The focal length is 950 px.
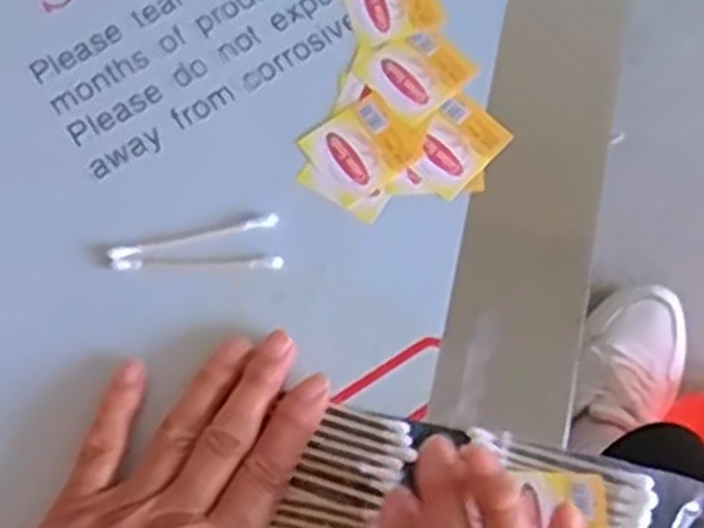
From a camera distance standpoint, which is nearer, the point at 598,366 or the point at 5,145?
the point at 5,145

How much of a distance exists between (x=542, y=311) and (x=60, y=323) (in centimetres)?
20.3

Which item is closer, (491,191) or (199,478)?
(199,478)

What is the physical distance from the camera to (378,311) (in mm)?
402

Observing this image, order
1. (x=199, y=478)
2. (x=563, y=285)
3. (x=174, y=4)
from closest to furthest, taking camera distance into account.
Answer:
(x=199, y=478)
(x=563, y=285)
(x=174, y=4)

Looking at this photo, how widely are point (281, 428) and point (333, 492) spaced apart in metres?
0.033

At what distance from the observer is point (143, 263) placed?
40.8 centimetres

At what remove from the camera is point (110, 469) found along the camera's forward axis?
37.0 cm

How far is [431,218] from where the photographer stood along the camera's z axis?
41.3cm

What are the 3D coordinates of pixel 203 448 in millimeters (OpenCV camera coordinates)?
(-58, 72, 367)

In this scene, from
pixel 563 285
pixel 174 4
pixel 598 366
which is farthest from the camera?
pixel 598 366

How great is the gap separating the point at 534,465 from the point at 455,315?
7.0 centimetres

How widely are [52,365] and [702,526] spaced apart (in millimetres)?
268

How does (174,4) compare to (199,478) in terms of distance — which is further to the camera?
(174,4)

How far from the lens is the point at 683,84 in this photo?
0.885 metres

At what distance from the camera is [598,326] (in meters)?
0.820

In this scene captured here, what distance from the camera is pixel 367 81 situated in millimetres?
430

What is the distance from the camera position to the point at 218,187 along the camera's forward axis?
41.7 centimetres

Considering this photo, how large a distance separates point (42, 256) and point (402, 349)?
6.31 inches

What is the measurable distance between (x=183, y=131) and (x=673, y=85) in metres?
0.598

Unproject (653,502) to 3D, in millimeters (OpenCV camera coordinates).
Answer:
(116, 92, 365)

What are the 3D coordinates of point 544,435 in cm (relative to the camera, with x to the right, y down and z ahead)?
(7.7, 6.9, 38.2)

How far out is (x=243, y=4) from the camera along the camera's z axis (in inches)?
17.50
